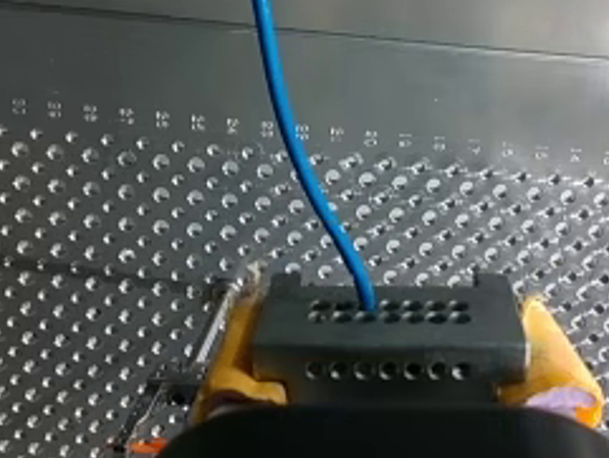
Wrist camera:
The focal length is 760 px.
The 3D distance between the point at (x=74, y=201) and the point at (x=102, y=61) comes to 8.5 centimetres.
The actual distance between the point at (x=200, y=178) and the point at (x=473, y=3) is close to 18.4 centimetres.
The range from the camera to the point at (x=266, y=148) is 44.4 centimetres.
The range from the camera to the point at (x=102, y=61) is 43.7 centimetres.
